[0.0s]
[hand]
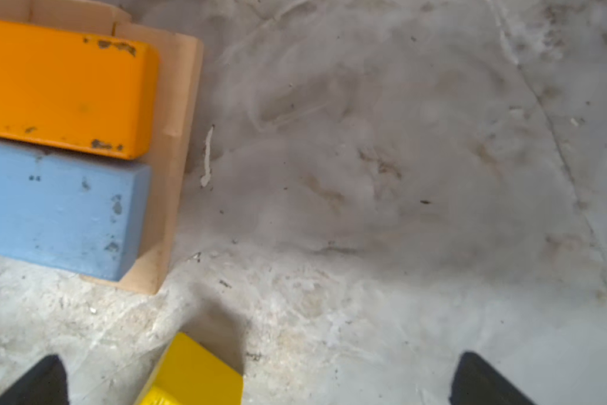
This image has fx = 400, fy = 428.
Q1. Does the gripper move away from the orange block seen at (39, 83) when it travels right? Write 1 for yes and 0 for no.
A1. 1

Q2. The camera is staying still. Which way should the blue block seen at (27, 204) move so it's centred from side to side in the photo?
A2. Right

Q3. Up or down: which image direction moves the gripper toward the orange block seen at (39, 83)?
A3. Up

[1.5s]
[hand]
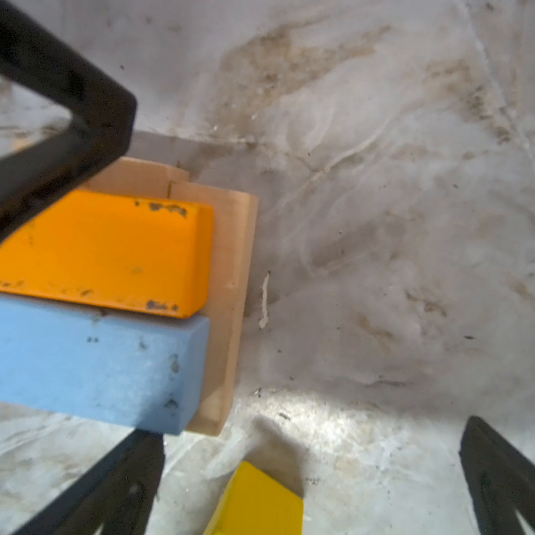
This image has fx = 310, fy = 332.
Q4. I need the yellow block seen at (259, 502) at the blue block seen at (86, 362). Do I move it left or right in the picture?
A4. Left

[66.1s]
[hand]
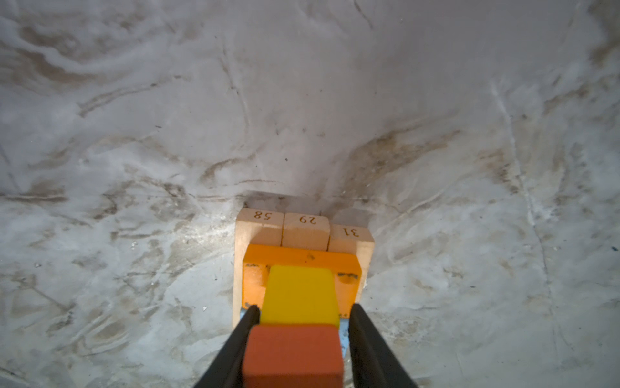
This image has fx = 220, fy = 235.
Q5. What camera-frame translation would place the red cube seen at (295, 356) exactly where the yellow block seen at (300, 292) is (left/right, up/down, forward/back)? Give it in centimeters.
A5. 0.1 centimeters right, 0.8 centimeters up, 2.3 centimeters forward

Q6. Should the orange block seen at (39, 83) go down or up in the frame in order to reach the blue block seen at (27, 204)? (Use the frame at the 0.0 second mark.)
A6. Down

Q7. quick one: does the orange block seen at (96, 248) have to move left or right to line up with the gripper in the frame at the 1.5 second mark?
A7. Right

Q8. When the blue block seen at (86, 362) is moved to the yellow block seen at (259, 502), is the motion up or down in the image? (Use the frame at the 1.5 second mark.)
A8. Down

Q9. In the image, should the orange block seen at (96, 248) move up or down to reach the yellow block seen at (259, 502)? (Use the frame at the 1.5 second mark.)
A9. Down

